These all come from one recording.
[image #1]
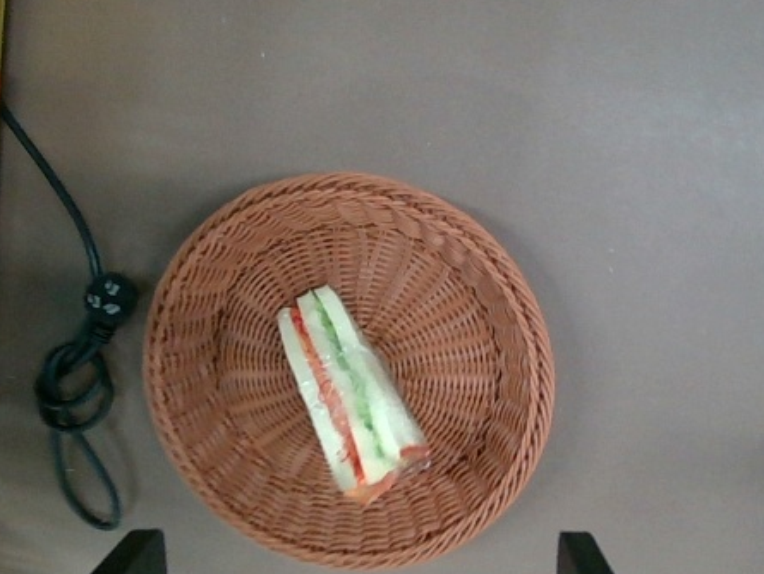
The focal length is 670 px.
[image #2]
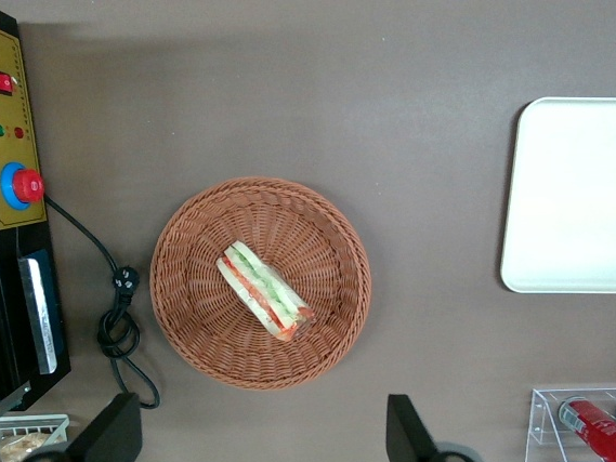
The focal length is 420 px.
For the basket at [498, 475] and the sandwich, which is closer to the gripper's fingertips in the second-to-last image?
the sandwich
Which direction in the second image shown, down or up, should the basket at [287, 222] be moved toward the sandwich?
down
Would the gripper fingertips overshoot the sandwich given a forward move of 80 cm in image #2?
yes
